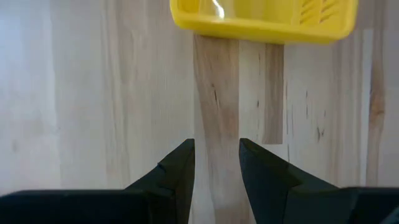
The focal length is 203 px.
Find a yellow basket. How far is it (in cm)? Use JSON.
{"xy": [262, 15], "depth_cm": 18.8}
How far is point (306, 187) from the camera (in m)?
0.059
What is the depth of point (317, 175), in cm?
20.4
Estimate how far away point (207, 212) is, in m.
0.204
